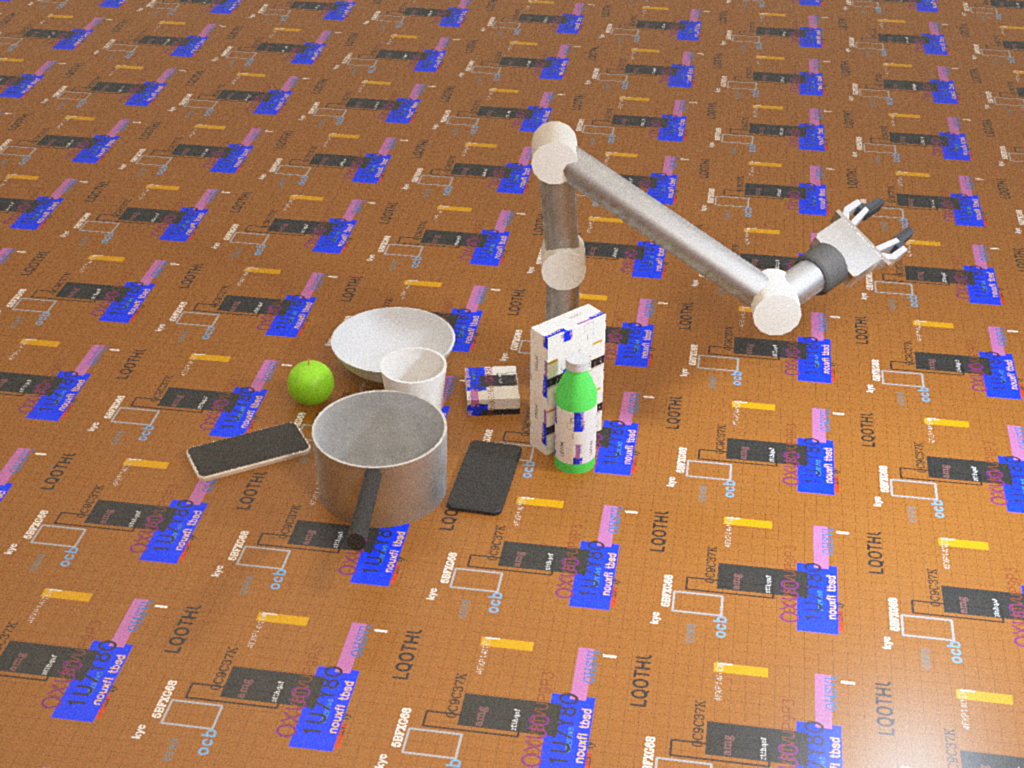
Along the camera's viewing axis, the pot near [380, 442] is 2.02 meters out.
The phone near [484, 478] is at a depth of 1.97 meters.
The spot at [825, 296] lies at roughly 2.37 meters from the camera.
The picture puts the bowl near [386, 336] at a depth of 2.25 meters.
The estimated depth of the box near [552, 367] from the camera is 1.95 meters.
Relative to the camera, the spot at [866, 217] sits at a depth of 2.02 meters.
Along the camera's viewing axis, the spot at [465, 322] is 2.31 meters out.
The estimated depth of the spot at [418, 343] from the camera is 2.24 meters.
